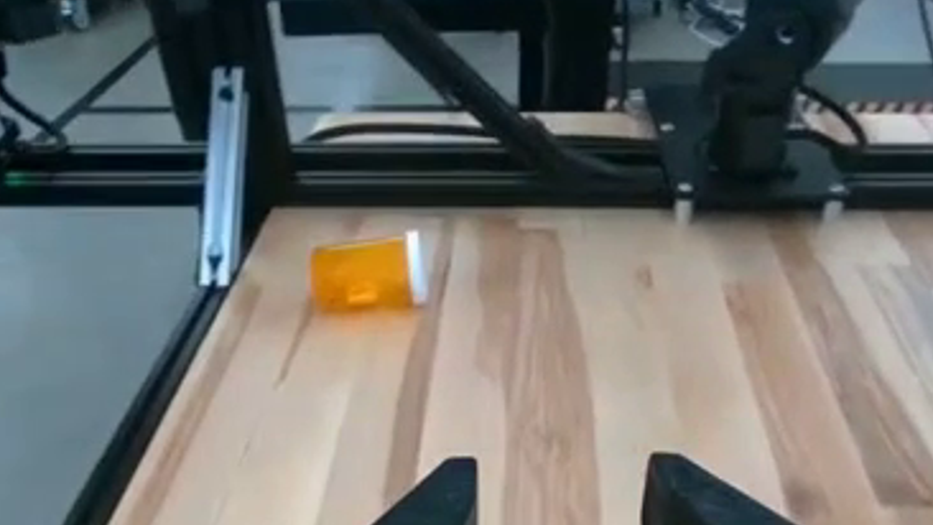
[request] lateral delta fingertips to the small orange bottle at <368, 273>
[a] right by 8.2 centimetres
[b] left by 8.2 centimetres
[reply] [b]
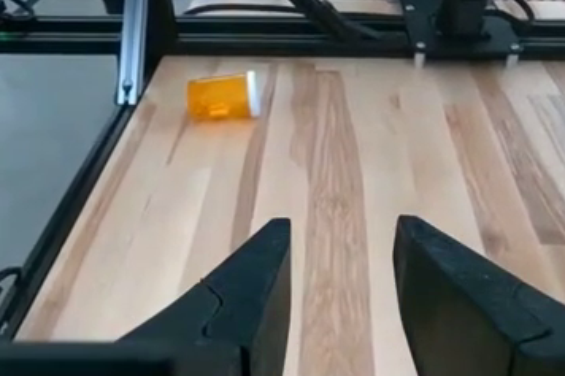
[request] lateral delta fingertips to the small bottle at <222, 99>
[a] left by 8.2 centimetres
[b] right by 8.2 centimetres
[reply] [a]
